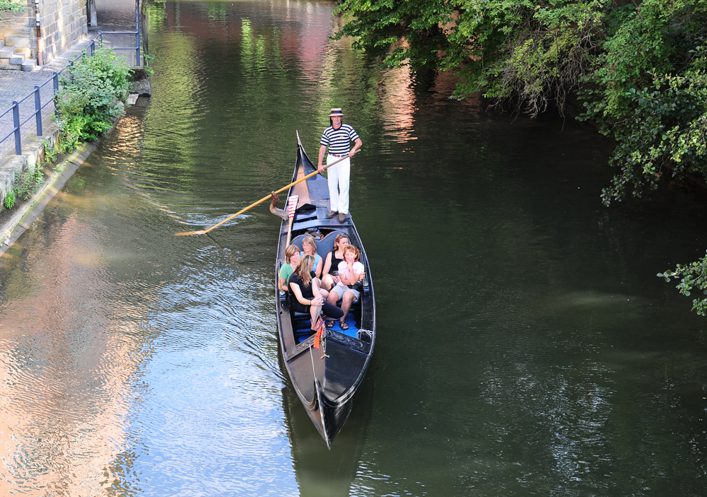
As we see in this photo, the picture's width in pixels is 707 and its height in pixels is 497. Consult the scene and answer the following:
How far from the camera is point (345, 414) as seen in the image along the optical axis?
673 centimetres

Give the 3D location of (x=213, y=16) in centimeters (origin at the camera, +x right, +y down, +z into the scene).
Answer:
(-730, -1213, 3656)

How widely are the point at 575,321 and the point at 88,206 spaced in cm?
835

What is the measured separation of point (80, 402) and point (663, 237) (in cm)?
940

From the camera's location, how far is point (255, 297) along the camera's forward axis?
9.61 metres

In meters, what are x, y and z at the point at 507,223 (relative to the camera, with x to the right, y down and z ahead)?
(2.69, -0.43, 12.22)

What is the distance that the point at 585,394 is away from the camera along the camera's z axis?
7855 millimetres

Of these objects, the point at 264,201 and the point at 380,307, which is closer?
the point at 380,307

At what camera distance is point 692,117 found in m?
8.43

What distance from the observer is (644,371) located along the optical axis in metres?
8.26

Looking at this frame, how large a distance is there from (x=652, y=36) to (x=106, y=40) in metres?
20.6

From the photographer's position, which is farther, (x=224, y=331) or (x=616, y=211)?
(x=616, y=211)

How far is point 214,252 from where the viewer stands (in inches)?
427

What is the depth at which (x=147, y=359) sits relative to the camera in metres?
8.22

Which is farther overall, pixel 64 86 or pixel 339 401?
pixel 64 86

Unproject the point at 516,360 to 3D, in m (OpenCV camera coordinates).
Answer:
(1.96, 1.35, 8.41)

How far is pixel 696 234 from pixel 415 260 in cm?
505

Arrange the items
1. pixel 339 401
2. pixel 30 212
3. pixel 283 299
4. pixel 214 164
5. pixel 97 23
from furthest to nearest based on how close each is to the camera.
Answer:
pixel 97 23 → pixel 214 164 → pixel 30 212 → pixel 283 299 → pixel 339 401

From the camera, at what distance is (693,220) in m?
12.5

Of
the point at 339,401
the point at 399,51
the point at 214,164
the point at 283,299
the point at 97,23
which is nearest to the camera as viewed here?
the point at 339,401

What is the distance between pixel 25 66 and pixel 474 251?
44.5ft

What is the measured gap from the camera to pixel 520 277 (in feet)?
33.9

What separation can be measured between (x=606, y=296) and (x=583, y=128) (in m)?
9.46
